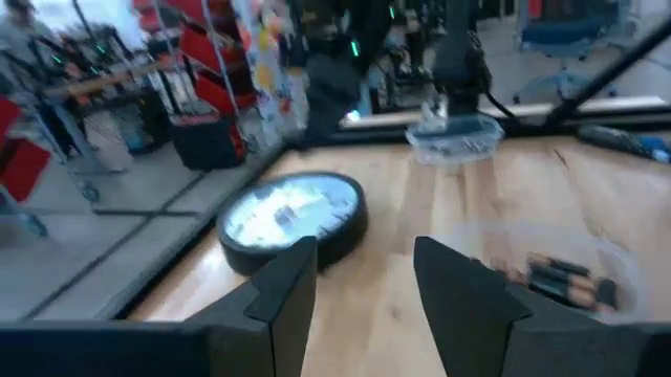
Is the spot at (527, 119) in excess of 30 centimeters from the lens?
yep
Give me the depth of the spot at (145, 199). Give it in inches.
101.6 inches
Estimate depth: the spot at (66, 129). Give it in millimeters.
3147 millimeters
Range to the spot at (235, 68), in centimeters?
270.6 centimeters
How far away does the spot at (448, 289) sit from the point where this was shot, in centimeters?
8.2 centimeters
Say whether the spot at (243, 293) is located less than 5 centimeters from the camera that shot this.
nope
